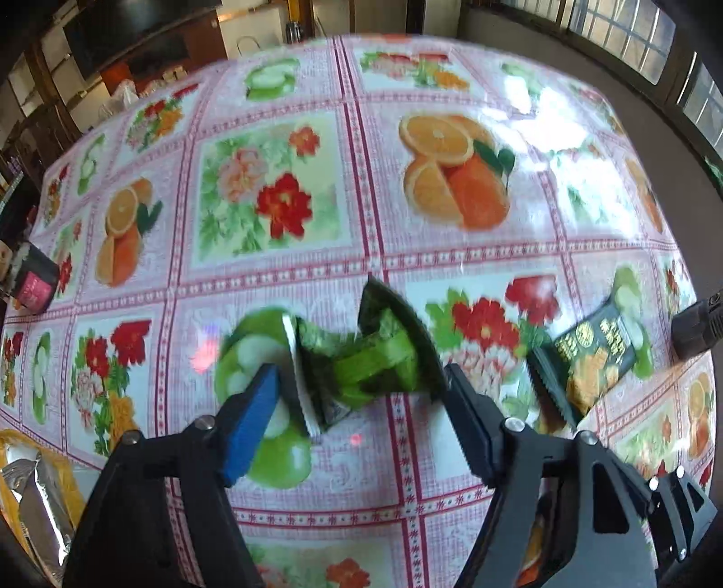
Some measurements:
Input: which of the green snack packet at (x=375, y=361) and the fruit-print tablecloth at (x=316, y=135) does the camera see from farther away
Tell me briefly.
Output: That would be the fruit-print tablecloth.
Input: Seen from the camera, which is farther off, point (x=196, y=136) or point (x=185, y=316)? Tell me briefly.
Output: Probably point (x=196, y=136).
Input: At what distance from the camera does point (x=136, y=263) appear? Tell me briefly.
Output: I'd estimate 145 mm.
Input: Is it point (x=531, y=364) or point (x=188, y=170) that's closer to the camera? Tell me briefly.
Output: Looks like point (x=531, y=364).
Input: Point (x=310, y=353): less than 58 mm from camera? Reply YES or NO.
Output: NO.
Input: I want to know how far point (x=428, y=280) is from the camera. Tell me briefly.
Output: 136 mm or so.
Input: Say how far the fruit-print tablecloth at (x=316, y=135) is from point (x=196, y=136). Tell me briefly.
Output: ~99 mm
